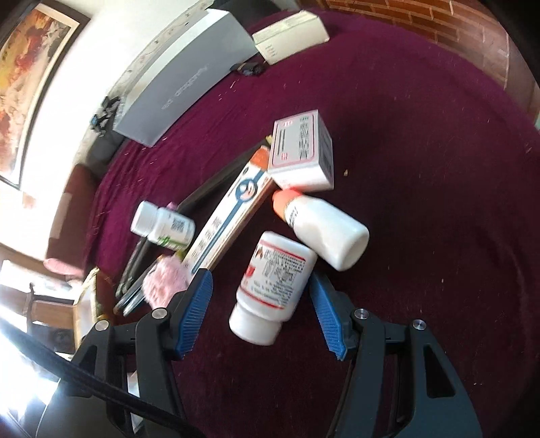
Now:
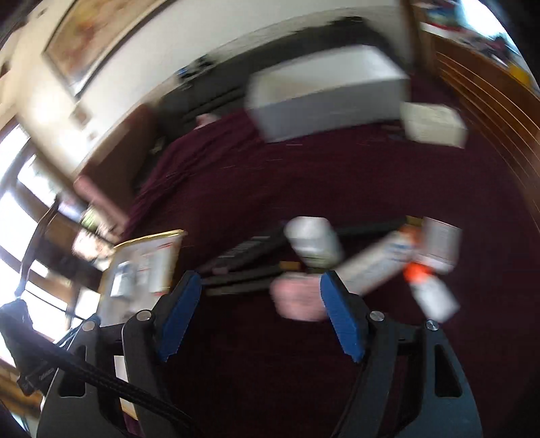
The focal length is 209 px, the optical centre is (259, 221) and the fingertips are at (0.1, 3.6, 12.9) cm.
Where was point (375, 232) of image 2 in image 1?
[226, 180]
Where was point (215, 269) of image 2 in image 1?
[121, 289]
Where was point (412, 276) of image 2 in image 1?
[280, 211]
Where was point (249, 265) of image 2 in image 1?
[138, 272]
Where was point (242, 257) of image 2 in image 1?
[132, 267]
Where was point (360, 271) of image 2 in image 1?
[211, 235]
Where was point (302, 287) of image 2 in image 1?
[152, 277]
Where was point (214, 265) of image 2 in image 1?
[120, 286]
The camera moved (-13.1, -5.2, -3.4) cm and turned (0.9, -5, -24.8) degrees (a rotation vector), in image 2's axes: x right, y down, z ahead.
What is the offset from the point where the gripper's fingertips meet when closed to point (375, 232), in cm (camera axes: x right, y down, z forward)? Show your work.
Same point in image 1: (226, 180)
Lens distortion: too large to triangulate
Depth ~ 21.7 cm
Right of the camera ~ 13.6 cm
Down from the camera ~ 1.3 cm
Offset = (right, down, depth) - fingertips = (13.6, 1.3, 21.7) - (0.1, 3.6, 12.9) = (13.5, -2.3, 8.8) cm
Between the fingers? no
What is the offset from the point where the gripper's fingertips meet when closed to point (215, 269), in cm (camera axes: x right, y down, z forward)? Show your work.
Same point in image 1: (121, 289)
Lens distortion: too large to triangulate
Depth ~ 28.3 cm
Right of the camera ~ -6.2 cm
Down from the camera ~ 6.8 cm
Offset = (right, down, depth) - fingertips = (-6.2, 6.8, 28.3) - (0.1, 3.6, 12.9) = (-6.3, 3.2, 15.4) cm
Between the fingers? no
